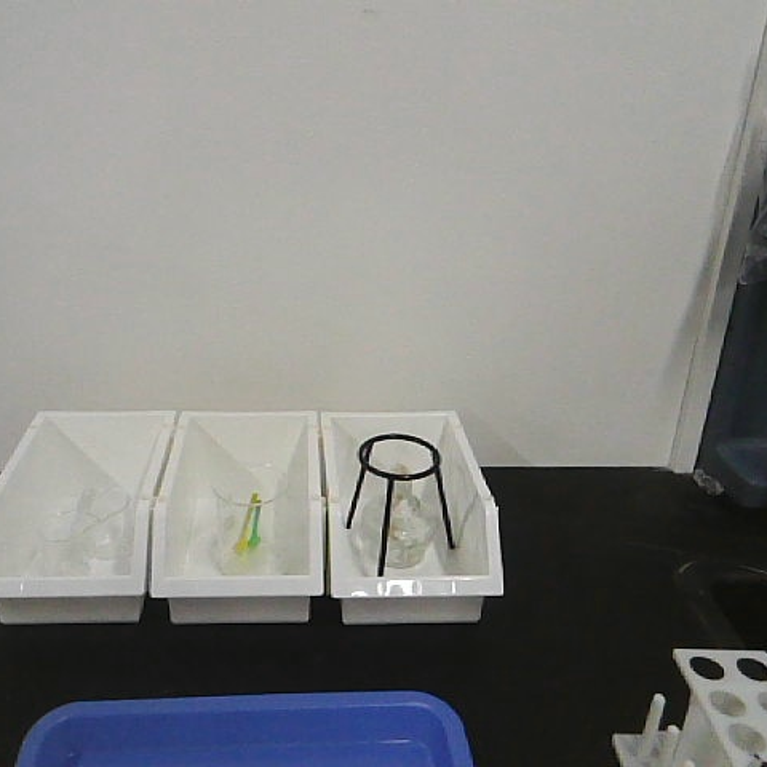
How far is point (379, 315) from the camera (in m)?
0.91
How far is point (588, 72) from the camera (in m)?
0.81
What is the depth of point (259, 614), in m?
0.73
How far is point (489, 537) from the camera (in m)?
0.72
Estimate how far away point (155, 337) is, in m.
0.91
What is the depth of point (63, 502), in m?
0.91
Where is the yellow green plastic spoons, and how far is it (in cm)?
(250, 537), 82.1 cm
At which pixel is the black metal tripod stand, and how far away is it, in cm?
(365, 451), 88.9 cm
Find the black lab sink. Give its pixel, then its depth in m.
(708, 614), 0.758 m
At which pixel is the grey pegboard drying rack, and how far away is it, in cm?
(761, 438), 94.3 cm
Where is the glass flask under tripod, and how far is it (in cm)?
(397, 531), 81.0 cm
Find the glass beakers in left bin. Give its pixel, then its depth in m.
(91, 536), 0.833 m
